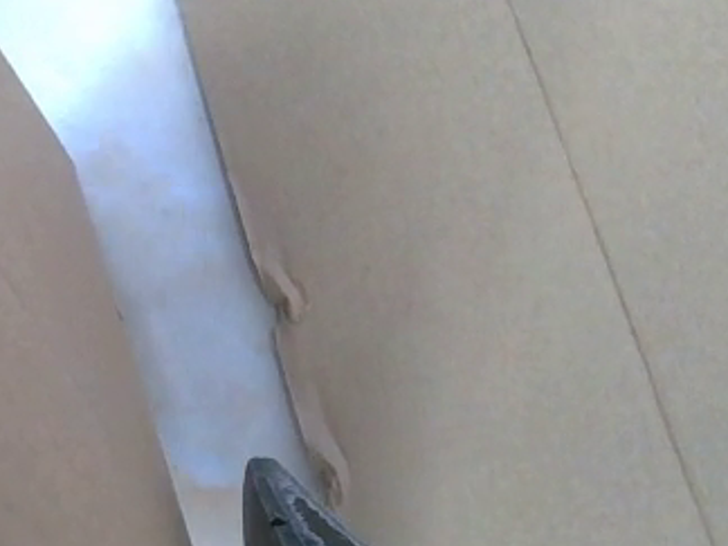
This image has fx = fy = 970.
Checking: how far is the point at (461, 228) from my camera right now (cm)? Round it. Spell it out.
nineteen centimetres
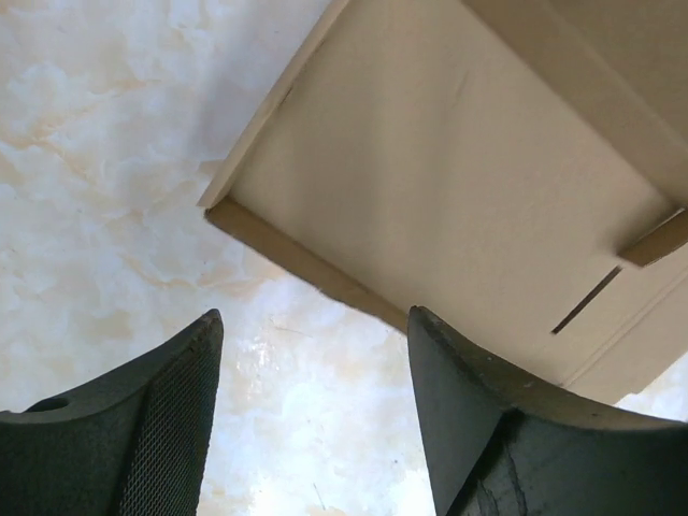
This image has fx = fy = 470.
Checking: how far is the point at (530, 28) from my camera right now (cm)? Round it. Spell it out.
twenty-one centimetres
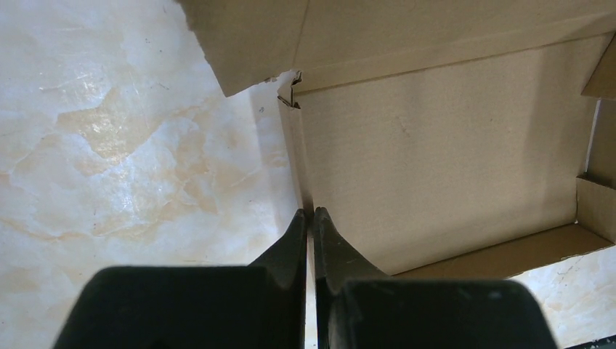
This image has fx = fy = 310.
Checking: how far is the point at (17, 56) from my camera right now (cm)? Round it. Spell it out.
thirteen centimetres
